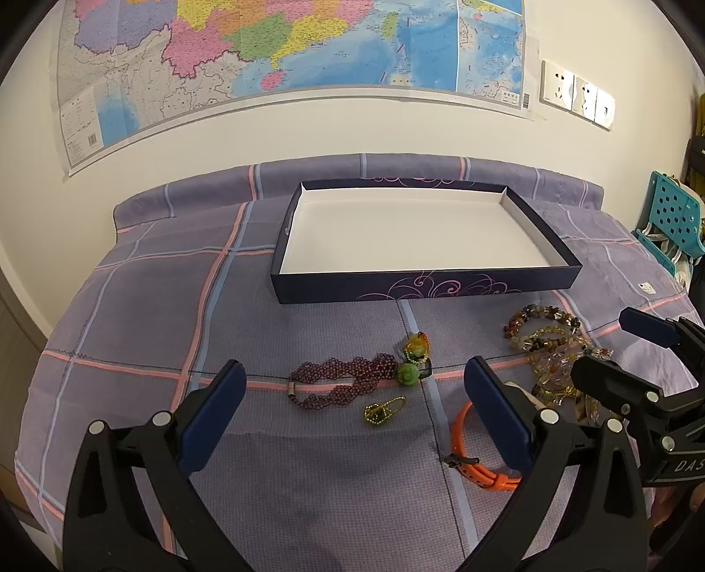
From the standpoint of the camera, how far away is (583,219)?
0.328 m

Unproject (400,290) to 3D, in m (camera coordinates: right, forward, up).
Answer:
(0.036, 0.212, -0.005)

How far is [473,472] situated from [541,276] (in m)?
0.182

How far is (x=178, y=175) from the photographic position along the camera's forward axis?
1.212 ft

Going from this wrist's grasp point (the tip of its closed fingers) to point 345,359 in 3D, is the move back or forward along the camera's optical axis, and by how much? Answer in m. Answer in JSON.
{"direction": "forward", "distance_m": 0.049}

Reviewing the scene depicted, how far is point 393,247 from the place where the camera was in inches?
10.64

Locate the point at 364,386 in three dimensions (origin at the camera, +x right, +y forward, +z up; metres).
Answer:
(0.006, 0.162, -0.064)

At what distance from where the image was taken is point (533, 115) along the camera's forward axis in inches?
13.33

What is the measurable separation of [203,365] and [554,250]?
1.183 feet

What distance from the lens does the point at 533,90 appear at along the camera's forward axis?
0.306m

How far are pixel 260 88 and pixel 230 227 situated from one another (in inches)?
8.51

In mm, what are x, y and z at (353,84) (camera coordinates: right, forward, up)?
(-1, 315, 290)

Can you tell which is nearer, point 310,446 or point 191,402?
point 191,402

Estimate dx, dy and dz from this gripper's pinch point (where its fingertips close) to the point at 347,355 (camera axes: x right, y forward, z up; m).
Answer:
(-0.004, 0.051, -0.014)

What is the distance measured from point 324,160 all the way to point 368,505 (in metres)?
0.412

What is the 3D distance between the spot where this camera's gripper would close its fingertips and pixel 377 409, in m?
0.046

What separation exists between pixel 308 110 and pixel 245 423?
15.56 inches

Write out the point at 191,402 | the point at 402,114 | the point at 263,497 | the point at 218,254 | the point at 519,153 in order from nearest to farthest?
1. the point at 191,402
2. the point at 263,497
3. the point at 218,254
4. the point at 402,114
5. the point at 519,153

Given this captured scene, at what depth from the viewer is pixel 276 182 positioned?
38.2cm

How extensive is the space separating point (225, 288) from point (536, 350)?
268 mm

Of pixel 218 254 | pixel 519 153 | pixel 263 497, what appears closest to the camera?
pixel 263 497

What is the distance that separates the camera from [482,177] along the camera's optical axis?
399 millimetres

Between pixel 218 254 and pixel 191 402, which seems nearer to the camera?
pixel 191 402

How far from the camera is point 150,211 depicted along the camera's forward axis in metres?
0.371

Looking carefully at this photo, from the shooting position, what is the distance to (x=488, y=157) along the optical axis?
0.398 metres

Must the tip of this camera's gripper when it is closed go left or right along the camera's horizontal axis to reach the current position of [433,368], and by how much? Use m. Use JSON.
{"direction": "right", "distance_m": 0.054}

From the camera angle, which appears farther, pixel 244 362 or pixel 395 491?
pixel 244 362
